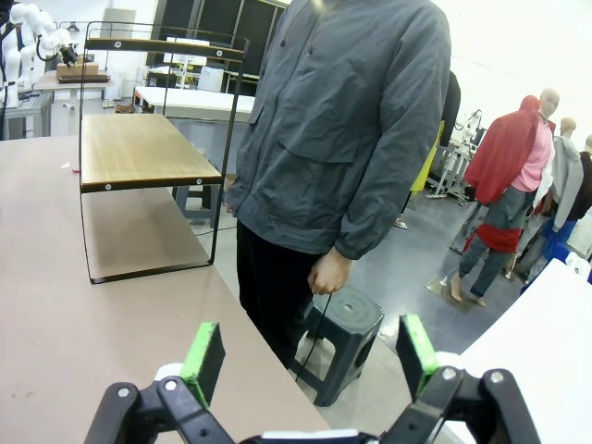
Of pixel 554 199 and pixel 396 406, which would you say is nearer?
pixel 396 406

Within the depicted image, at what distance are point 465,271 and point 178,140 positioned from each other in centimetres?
223.9

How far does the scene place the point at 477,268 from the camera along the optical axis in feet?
8.978

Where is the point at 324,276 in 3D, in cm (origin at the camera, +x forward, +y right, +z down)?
(66.7, 5.6, 9.0)

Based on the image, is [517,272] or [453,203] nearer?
[517,272]

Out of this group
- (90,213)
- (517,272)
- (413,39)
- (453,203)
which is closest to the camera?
(413,39)

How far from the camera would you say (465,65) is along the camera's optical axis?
479.8 centimetres

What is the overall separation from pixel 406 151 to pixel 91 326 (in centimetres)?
55.7

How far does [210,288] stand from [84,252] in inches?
9.17

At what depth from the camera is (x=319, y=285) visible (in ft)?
2.214

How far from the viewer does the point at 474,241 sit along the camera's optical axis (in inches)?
83.95

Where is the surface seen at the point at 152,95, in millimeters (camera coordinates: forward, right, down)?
(1764, -869, -818)

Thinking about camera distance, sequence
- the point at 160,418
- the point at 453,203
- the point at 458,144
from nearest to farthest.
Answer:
1. the point at 160,418
2. the point at 458,144
3. the point at 453,203

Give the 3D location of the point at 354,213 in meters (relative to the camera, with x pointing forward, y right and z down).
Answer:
(0.602, 0.107, -0.033)

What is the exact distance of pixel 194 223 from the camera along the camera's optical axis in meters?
2.275

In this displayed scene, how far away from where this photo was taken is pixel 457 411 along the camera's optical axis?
0.087 meters

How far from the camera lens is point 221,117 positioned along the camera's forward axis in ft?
6.113

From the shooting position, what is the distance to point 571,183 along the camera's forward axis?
2.201m

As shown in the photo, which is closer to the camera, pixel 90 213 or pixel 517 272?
pixel 90 213

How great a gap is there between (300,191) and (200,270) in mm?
253

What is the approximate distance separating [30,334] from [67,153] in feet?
2.271

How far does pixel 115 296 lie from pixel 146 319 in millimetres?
67

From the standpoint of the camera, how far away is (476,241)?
6.953ft
